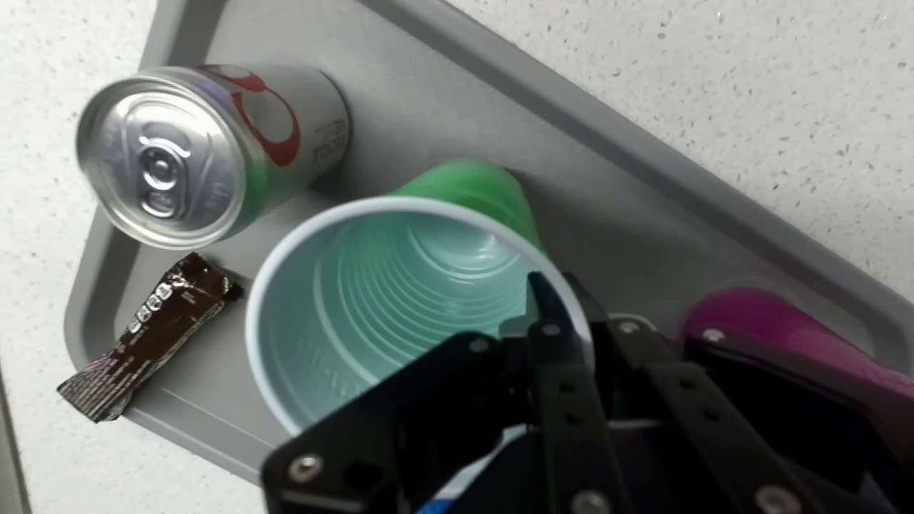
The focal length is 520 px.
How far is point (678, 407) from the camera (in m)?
0.091
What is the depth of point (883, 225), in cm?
24.9
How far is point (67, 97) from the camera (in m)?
0.268
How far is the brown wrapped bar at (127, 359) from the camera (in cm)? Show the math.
Actual size ≈ 11.6 cm
Endpoints: (77, 409), (219, 268)
Size in the image = √((219 - 77)² + (409 - 268)²) = 200 px
Distance = focal length · actual size / size in the image = 520 · 11.6 / 200 = 30.2 cm
